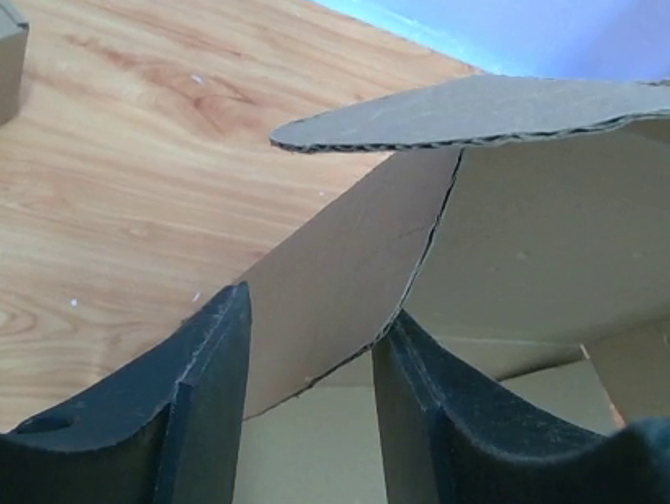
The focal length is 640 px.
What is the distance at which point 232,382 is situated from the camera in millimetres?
118

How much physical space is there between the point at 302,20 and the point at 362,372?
303mm

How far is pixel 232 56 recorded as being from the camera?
0.452 meters

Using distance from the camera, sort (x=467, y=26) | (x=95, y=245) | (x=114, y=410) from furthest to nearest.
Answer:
(x=467, y=26), (x=95, y=245), (x=114, y=410)

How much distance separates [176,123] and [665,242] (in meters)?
0.283

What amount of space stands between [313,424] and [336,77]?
11.07 inches

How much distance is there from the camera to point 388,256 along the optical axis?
14.5cm

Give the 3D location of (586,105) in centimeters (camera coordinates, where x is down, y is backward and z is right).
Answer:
(-2.6, -11.3, 4.4)

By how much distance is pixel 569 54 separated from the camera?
0.651m

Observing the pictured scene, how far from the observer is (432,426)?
0.254 feet

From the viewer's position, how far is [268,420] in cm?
33.3

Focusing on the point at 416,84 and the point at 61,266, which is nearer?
the point at 61,266

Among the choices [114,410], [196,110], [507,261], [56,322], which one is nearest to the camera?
[114,410]

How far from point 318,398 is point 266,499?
6.3 centimetres

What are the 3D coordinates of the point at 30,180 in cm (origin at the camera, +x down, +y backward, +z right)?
(-3.8, -32.6, -16.0)

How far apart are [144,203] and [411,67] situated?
1.006ft

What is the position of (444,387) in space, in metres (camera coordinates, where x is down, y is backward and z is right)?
(0.019, -0.092, 0.015)

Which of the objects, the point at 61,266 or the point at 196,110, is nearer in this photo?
the point at 61,266

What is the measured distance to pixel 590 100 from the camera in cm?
11.4

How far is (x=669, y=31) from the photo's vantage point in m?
0.638

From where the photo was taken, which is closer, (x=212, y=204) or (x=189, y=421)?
(x=189, y=421)

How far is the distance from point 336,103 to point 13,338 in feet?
0.963

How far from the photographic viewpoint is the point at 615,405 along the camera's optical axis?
0.379 meters
